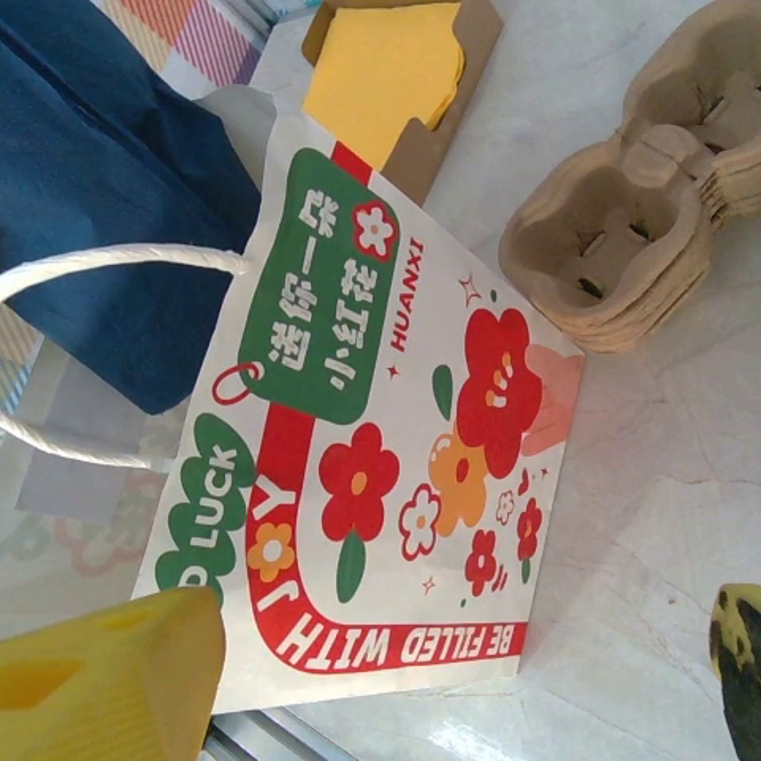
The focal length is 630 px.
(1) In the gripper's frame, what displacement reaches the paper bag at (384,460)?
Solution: left by 0.031 m, then down by 0.067 m, then forward by 0.145 m
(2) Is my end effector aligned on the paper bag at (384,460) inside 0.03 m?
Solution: no
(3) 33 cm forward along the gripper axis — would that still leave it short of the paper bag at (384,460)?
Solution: no
